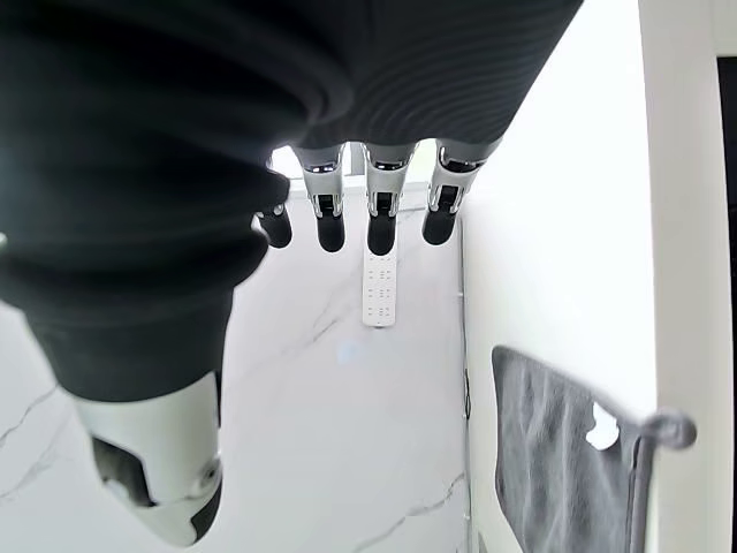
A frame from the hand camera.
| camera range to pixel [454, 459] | 73.1 cm |
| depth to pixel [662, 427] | 18.4 cm |
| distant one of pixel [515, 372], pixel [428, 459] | pixel [428, 459] |
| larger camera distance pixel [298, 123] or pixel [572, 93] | pixel [572, 93] |
